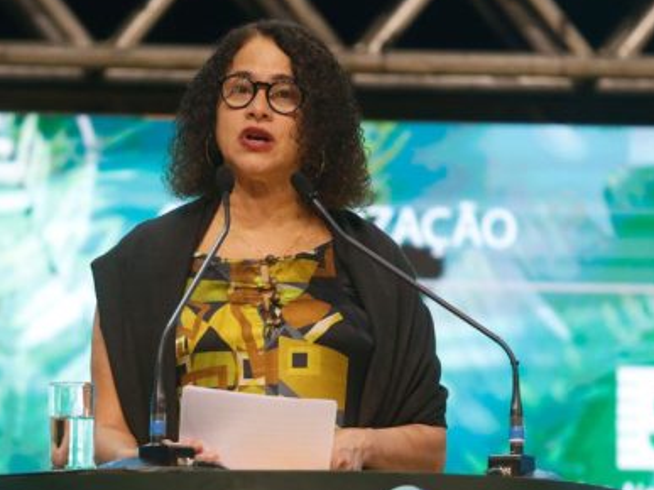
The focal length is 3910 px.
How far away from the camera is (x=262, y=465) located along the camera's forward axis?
16.5 feet

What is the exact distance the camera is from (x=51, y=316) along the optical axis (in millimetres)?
11999

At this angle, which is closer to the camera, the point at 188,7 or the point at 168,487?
the point at 168,487

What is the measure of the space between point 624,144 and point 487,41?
1286 mm

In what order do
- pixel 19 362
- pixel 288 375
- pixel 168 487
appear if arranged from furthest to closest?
pixel 19 362
pixel 288 375
pixel 168 487

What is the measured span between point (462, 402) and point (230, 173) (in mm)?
6230

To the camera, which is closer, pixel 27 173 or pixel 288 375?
pixel 288 375

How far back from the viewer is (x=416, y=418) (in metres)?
5.80

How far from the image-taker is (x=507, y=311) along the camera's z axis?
12.1m

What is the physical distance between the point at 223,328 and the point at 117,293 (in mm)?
219

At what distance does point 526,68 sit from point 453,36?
1.43 metres

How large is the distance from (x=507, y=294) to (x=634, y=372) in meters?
0.46

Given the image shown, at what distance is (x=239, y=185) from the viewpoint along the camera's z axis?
19.6 feet

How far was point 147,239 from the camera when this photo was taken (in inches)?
233

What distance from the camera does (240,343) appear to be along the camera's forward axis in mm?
5677

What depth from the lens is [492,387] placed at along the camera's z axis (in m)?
12.0

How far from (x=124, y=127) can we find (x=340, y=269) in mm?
6326

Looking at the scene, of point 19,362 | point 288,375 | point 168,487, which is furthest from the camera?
point 19,362

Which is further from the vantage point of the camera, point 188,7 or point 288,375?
point 188,7

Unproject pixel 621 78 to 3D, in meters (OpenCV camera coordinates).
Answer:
(0.92, -0.52, 12.21)

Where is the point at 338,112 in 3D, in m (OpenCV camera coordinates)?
(0.02, -0.21, 6.06)

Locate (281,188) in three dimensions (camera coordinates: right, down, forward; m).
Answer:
(-0.07, -0.09, 5.97)

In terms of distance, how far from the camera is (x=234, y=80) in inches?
234
